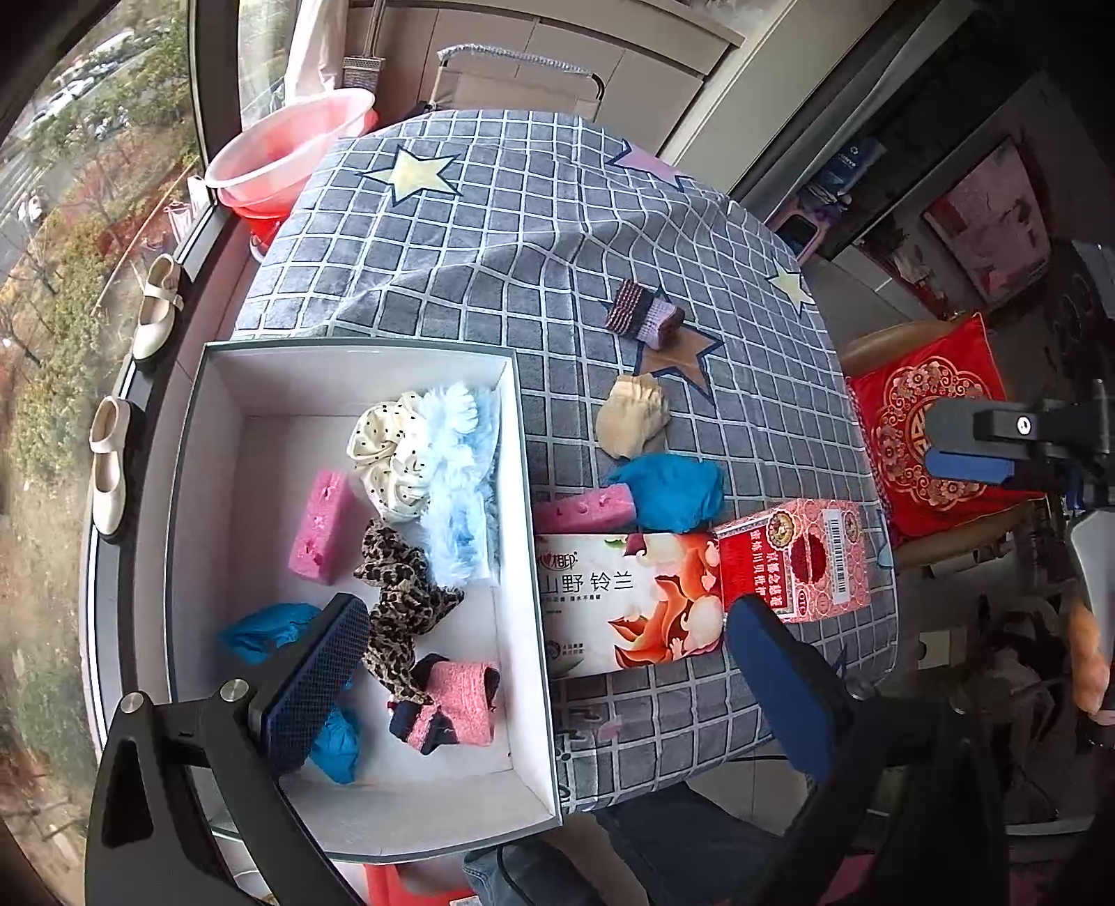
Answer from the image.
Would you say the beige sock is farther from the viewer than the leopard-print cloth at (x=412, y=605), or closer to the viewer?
Farther
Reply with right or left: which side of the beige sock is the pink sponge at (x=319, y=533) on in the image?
Left
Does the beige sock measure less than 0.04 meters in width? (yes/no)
No
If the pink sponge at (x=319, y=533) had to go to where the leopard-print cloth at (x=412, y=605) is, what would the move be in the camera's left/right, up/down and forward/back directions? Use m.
0.059 meters right, 0.042 meters down, 0.003 meters forward
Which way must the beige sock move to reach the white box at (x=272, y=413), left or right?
Left
